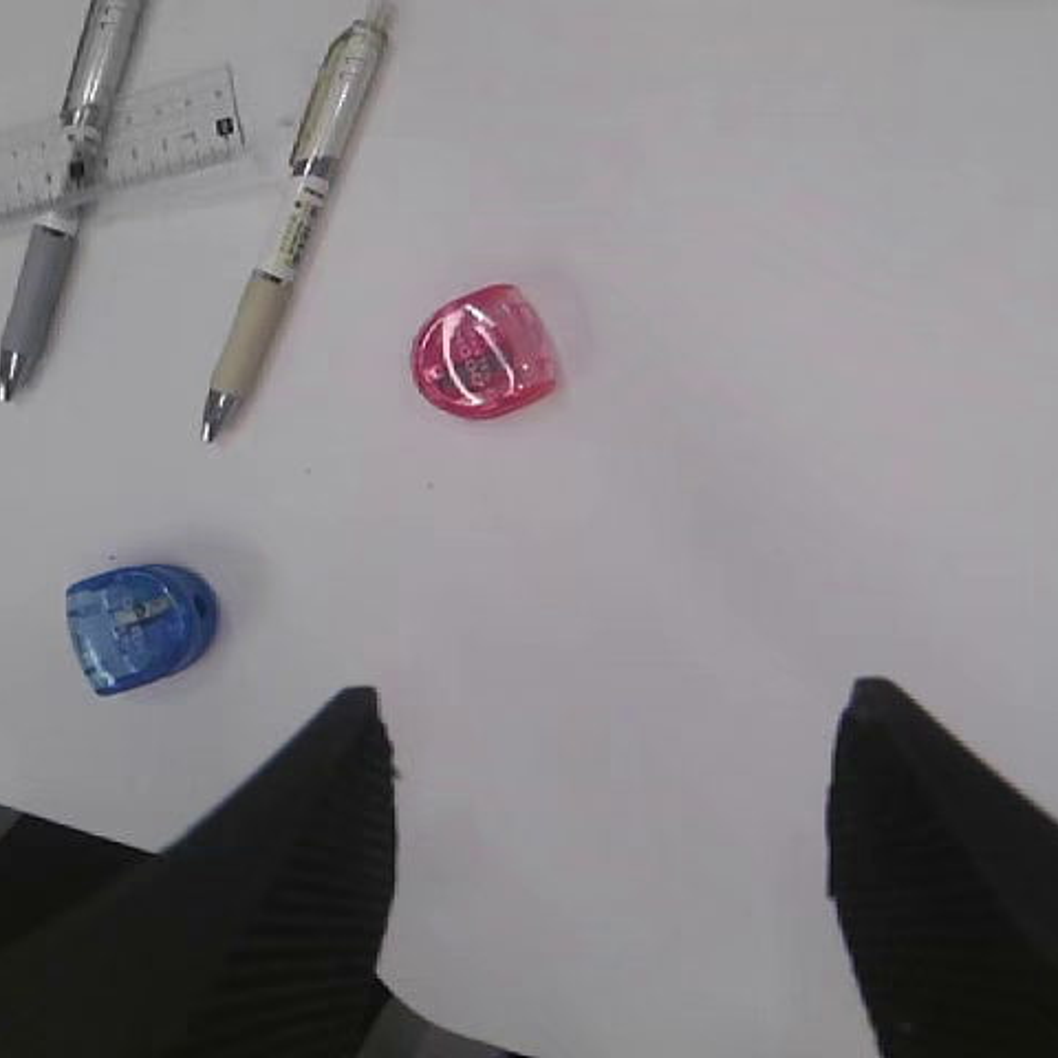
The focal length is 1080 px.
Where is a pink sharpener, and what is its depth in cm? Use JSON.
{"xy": [488, 351], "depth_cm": 32.4}
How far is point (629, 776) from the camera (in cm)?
33.7
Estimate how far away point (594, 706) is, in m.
0.34
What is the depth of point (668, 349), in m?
0.34
